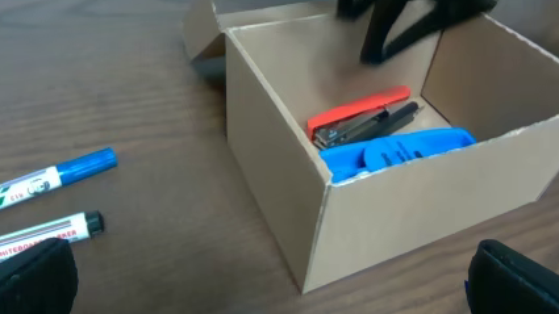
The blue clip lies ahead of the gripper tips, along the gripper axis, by 176 mm.
